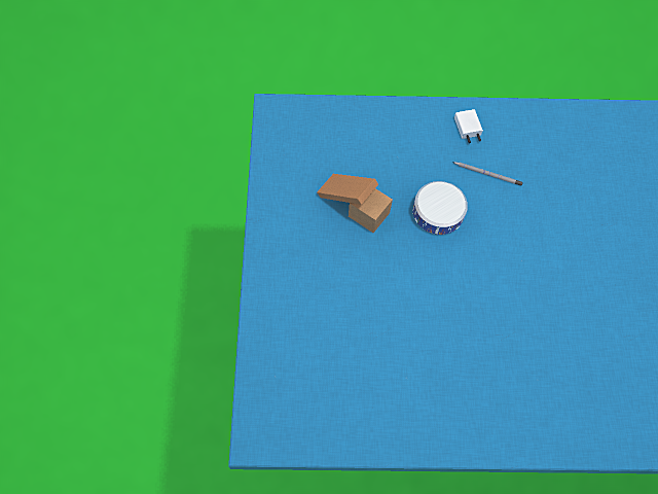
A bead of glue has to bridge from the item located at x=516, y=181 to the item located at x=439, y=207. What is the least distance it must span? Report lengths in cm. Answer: 6 cm.
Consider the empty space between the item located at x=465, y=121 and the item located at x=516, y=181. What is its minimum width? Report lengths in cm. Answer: 4 cm.
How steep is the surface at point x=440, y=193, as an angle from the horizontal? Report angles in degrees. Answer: 0°.
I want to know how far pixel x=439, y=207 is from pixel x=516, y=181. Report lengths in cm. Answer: 16 cm.
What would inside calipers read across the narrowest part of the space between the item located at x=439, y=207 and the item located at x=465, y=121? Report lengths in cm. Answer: 10 cm.
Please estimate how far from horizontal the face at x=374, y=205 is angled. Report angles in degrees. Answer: 0°.
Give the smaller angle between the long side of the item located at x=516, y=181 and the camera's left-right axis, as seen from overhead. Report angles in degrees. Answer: 20°.
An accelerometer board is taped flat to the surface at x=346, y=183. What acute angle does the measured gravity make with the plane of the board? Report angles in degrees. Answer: 52°.
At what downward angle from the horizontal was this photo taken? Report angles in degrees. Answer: 64°.
